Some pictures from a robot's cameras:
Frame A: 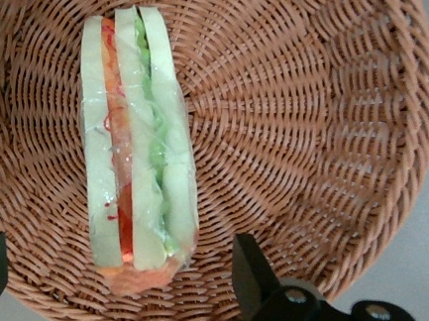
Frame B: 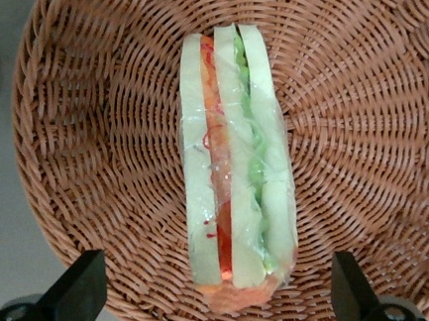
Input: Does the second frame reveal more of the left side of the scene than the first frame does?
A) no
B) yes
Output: B
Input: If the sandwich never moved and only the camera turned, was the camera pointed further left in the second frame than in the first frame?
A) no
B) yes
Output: B
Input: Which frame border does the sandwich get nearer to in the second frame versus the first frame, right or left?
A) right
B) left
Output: A
